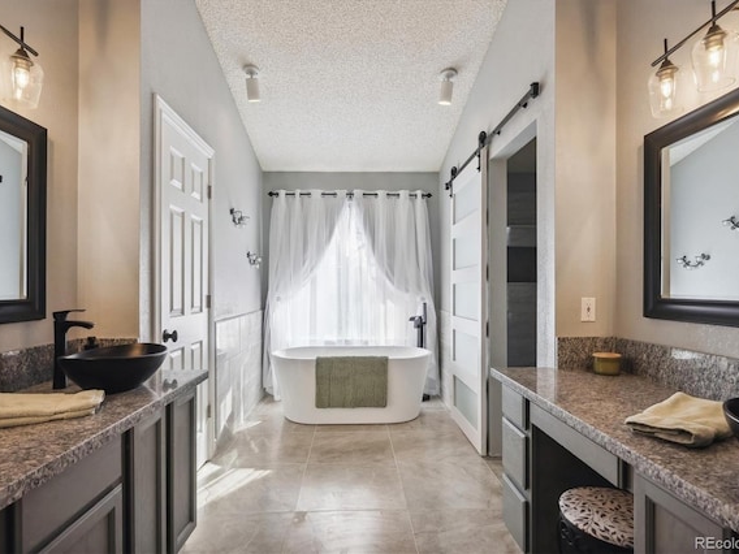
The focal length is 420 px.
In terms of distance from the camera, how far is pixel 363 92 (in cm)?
357

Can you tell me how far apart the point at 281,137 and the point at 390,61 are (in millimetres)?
1477

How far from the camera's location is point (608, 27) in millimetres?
2088

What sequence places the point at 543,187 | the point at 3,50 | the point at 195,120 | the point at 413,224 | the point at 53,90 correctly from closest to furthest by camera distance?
the point at 3,50
the point at 53,90
the point at 543,187
the point at 195,120
the point at 413,224

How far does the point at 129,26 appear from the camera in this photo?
198 centimetres

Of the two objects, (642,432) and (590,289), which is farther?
(590,289)

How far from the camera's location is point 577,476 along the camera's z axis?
1730mm

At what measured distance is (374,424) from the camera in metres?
3.74

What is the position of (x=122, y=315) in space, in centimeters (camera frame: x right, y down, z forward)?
(-117, 18, 197)

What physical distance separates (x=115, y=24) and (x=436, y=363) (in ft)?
13.0

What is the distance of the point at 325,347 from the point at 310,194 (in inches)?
69.2

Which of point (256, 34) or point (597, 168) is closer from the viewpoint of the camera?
point (597, 168)

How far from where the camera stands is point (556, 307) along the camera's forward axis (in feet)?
6.78

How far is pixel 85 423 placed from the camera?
3.94 ft

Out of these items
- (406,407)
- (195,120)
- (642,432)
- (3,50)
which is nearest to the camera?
(642,432)

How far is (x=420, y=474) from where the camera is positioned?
9.04 feet

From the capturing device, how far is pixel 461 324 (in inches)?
142

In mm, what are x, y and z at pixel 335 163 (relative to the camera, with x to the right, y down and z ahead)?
(-397, -1296, 4771)

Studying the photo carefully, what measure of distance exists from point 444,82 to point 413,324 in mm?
2564

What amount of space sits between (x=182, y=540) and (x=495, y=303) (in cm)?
233

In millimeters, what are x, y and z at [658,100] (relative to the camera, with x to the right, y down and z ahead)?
(1098, -670, 1612)

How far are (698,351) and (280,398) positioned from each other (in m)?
3.74

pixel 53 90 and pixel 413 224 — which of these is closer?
pixel 53 90
